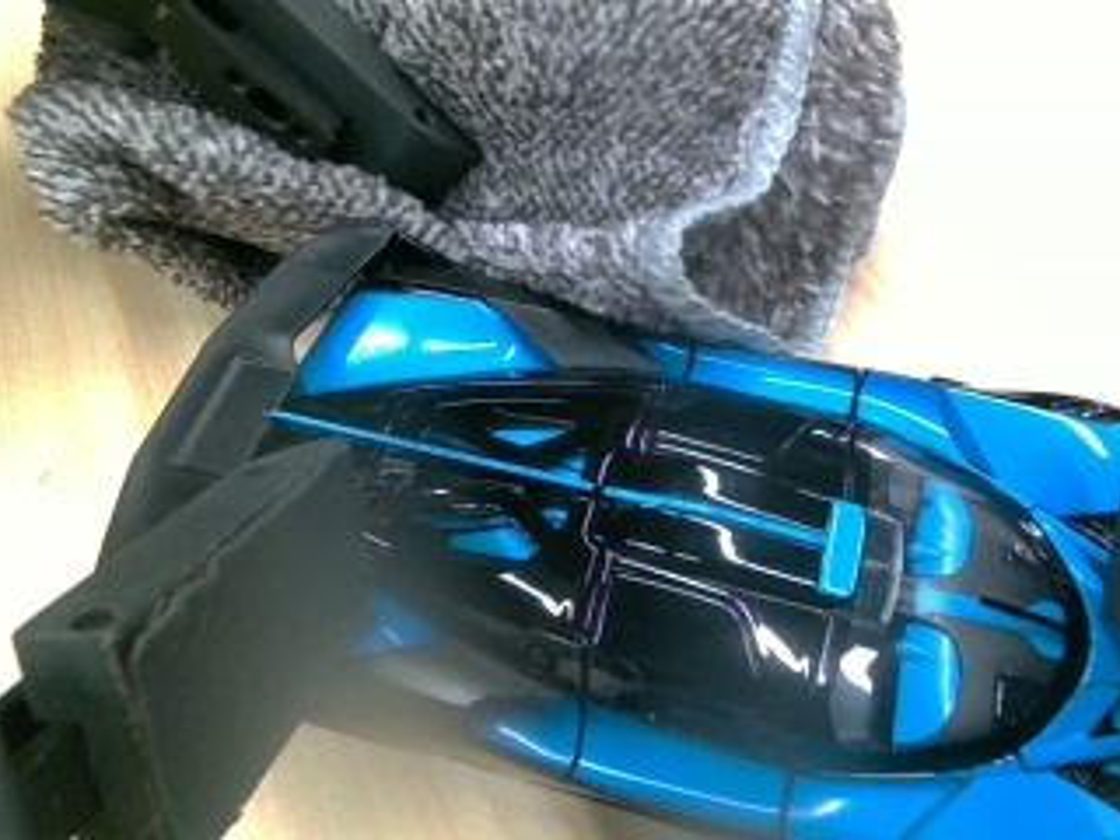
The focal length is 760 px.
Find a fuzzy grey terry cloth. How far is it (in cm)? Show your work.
Position in the image: (680, 124)
Edges: (29, 176), (887, 176)
Size in the image = 887 - 29 = 858 px
Actual size: about 13.4 cm
Distance = focal length * actual size / size in the image = 760 * 13.4 / 858 = 11.9 cm
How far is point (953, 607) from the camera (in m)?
0.093
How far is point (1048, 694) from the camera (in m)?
0.088
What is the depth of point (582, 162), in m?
0.116
